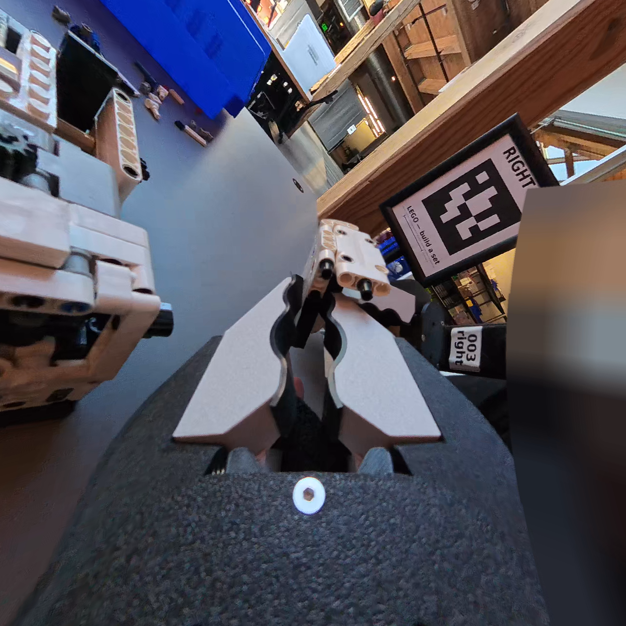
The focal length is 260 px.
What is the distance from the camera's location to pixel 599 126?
6.600 feet

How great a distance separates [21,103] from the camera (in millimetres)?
78

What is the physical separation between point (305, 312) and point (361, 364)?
0.163 ft

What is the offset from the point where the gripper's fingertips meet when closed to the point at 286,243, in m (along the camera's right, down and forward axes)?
(-0.035, -0.077, 0.193)

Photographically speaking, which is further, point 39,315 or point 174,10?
point 174,10

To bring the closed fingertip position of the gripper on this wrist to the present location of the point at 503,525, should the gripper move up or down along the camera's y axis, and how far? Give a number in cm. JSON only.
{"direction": "down", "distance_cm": 5.4}

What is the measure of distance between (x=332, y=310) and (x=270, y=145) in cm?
54.4

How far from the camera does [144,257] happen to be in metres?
0.084

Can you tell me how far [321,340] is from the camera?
0.966ft

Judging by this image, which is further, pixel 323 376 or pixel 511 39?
pixel 511 39

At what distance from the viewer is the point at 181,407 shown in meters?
0.070

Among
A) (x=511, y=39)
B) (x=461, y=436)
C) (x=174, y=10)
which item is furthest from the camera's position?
(x=511, y=39)

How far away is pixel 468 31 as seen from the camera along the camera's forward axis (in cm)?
388.1

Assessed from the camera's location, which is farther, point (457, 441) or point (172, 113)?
point (172, 113)

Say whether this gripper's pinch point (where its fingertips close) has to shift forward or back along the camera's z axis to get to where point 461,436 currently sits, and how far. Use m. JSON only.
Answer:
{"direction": "back", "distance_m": 0.089}

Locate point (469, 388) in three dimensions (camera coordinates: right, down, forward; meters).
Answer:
(0.214, 0.103, 0.358)

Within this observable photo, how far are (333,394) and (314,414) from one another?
0.454 feet

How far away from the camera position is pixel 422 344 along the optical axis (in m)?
0.220

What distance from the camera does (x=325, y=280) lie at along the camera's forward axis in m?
0.115

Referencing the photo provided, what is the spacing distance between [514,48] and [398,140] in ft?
0.939

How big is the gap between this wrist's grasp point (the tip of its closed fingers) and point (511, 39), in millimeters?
952

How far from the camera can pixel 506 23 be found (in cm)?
374.7

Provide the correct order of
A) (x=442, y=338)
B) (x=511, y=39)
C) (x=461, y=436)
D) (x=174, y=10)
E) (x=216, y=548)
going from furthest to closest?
(x=511, y=39) > (x=174, y=10) > (x=442, y=338) > (x=461, y=436) > (x=216, y=548)

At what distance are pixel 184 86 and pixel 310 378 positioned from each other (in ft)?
1.251

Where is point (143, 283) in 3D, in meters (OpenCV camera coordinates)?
(-0.052, -0.009, 0.080)

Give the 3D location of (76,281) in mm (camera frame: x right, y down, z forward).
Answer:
(-58, -8, 65)
